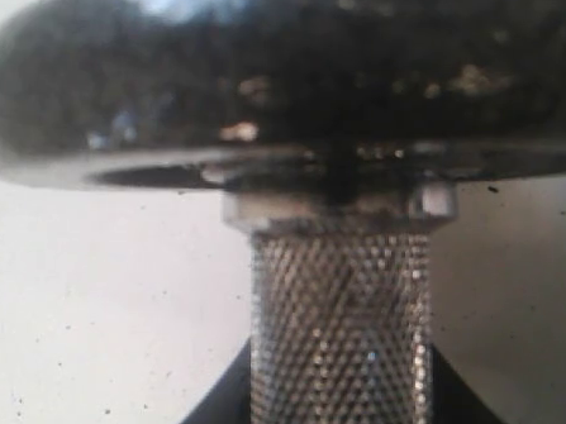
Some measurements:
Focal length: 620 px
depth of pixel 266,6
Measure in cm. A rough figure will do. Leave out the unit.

5

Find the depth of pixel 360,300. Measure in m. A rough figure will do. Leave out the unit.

0.07

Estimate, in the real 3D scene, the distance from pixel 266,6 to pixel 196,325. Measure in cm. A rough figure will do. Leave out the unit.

11

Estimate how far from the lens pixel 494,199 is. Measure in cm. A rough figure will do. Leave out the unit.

13

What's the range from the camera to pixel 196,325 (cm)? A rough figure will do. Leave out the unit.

15

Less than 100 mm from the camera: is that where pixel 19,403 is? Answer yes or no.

No.

